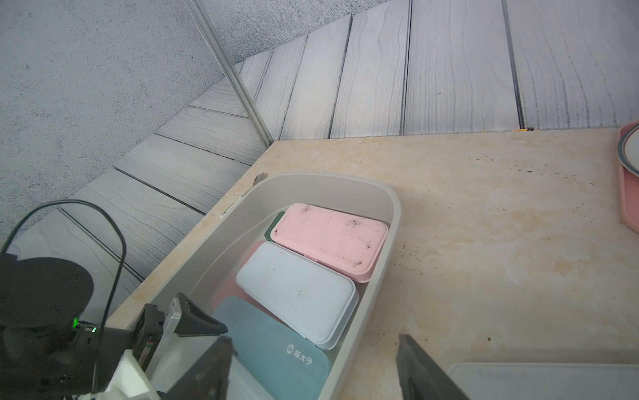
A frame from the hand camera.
Query: Per the end effector's camera, does it need to go up or down to point at the teal case seen at (273, 346)?
Result: down
Query: So is the teal case seen at (273, 346) left of the fingers, or right of them?
Result: left
Query: Does the TCP fall short of the teal case seen at (273, 346) after 6 cm along its heading? Write 1 for yes and 0 for no.
Result: 1
